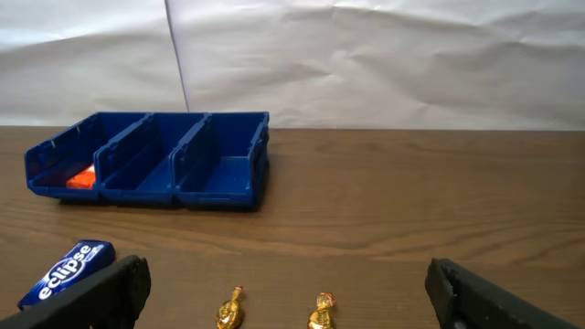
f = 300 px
(1) what's the side-to-side gap from the fingers to the blue mint pack
Give it in centimetres.
Solution: left: 20.4 cm
(2) Along the hand's own axes, what displacement gets it to the gold candy near (x=230, y=313)? Give it in centimetres.
Solution: left: 5.4 cm, down: 15.9 cm, forward: 9.2 cm
(3) How far must the end effector move forward until its tips are level with the blue mint pack? Give it in centimetres.
Solution: approx. 14.2 cm
